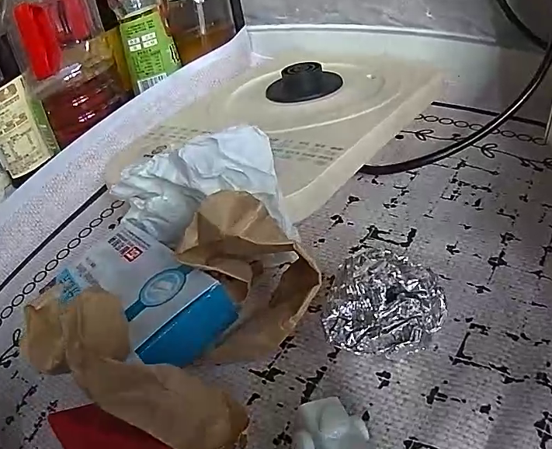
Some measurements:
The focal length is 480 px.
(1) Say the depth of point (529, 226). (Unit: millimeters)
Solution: The depth is 223 mm.
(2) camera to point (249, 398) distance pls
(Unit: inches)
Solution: About 7.0 in.
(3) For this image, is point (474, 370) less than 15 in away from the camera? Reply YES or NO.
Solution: YES.
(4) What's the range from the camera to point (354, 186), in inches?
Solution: 11.0 in.
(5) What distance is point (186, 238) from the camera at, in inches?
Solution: About 6.9 in.
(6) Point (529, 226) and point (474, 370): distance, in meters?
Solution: Approximately 0.099 m.
